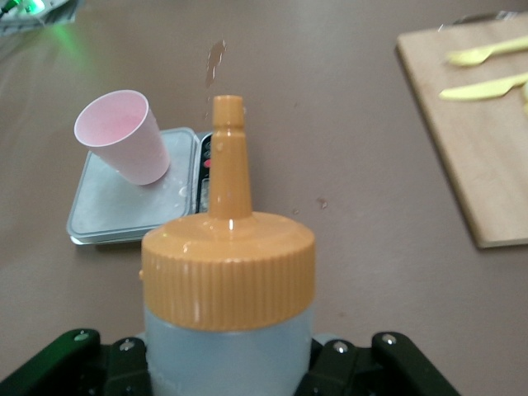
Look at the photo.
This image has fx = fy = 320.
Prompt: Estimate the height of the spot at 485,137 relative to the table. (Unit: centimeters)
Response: 1.7 cm

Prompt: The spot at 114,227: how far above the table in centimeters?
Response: 3.5 cm

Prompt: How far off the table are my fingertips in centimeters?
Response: 15.6 cm

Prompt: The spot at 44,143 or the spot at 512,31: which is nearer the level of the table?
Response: the spot at 44,143

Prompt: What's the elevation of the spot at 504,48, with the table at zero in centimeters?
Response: 2.5 cm

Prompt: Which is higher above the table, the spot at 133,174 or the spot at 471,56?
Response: the spot at 133,174

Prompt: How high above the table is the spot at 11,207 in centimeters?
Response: 0.0 cm

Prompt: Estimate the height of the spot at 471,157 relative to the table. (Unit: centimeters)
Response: 1.6 cm

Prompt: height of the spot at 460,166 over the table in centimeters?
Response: 1.6 cm

